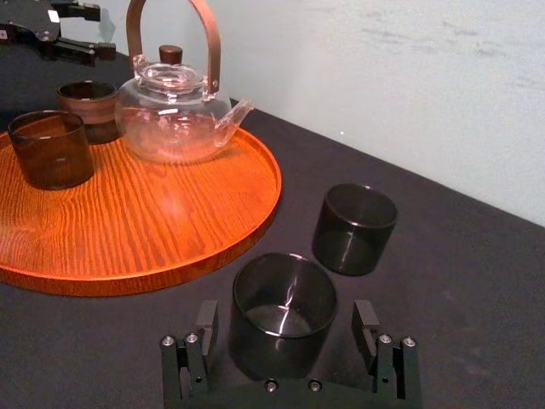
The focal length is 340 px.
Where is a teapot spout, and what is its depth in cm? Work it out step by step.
Pixel: (226, 127)
Opposite edges: (216, 141), (247, 100)
Apparent size = √((247 − 216)² + (141 − 100)²) = 51 px
Actual size ≈ 6.2 cm
Distance from the camera = focal length × actual size / apparent size = 340 × 6.2 / 51 = 41.3 cm
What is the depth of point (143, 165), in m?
0.399
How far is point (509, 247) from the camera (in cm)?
36.7
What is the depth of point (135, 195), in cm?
35.1
